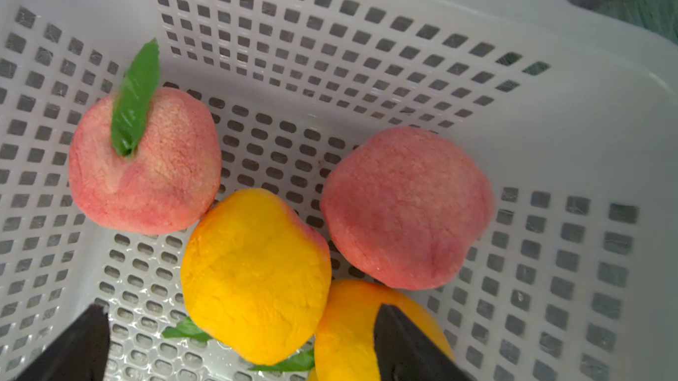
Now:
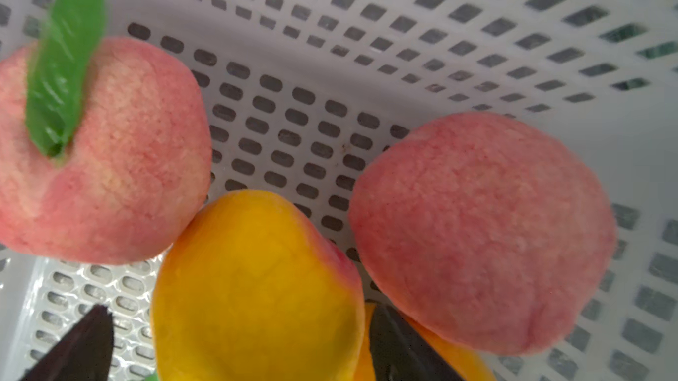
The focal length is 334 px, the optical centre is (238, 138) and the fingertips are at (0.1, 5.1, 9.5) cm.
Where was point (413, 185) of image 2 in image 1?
[353, 172]
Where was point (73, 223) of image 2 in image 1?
[138, 193]
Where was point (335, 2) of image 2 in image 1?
[298, 61]
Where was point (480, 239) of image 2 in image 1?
[392, 200]
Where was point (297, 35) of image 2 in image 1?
[279, 84]
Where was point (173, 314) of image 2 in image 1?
[197, 259]
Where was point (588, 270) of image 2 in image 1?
[462, 216]
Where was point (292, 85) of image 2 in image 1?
[279, 119]
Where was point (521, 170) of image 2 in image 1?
[415, 156]
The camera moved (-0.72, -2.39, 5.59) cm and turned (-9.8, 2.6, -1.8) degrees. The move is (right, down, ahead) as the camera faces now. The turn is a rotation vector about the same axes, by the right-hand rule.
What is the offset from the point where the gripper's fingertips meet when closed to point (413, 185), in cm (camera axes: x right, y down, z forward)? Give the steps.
Same point in image 1: (353, 172)
Lens distortion: small
Without the rotation = (353, 172) rotated by (9.8, -2.6, 1.8) degrees = (336, 118)
Shift in x = 336 - 413 = -77 px
Pixels from centre = 336 - 238 = 98 px
Depth = (focal length * move right - pixels from centre * move ahead) / shift = (334 * (-0.72) - 98 * 5.59) / (-77) = (-240.48 - 547.82) / (-77) = -788.3 / (-77) = 10.2 cm
Right of the camera = (x - centre x) * depth / focal length = (413 - 238) * 10.2 / 334 = 5.3 cm
Down from the camera = (y - centre y) * depth / focal length = (185 - 138) * 10.2 / 334 = 1.4 cm
Offset = (right, down, depth) - fingertips = (5.3, 1.4, 10.2) - (0.1, 5.1, 9.5) = (5.2, -3.7, 0.7) cm
Between the fingers? no
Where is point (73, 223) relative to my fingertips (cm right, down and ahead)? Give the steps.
Same point in image 1: (138, 193)
Lens distortion: small
Without the rotation = (138, 193) rotated by (9.8, -2.6, 1.8) degrees = (122, 132)
Shift in y = 132 - 223 = -91 px
Pixels from centre = 132 - 138 = -6 px
Depth = (focal length * move down - pixels from centre * move ahead) / shift = (334 * (-2.39) - (-6) * 5.59) / (-91) = (-798.26 - (-33.54)) / (-91) = -764.72 / (-91) = 8.4 cm
Right of the camera = (x - centre x) * depth / focal length = (73 - 238) * 8.4 / 334 = -4.1 cm
Down from the camera = (y - centre y) * depth / focal length = (223 - 138) * 8.4 / 334 = 2.1 cm
Offset = (right, down, depth) - fingertips = (-4.1, 2.1, 8.4) - (0.1, 5.1, 9.5) = (-4.2, -3.0, -1.1) cm
Between the fingers? no
